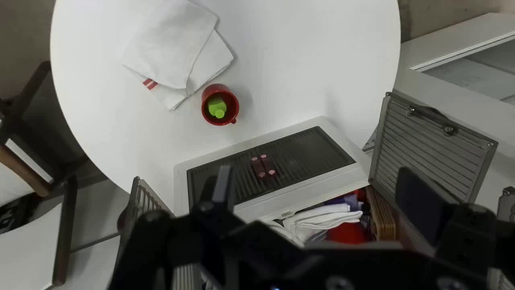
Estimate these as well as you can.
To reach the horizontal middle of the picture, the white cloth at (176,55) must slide right.
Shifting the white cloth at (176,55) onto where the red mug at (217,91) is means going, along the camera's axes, 0.095 m to the right, 0.079 m down and 0.023 m forward.
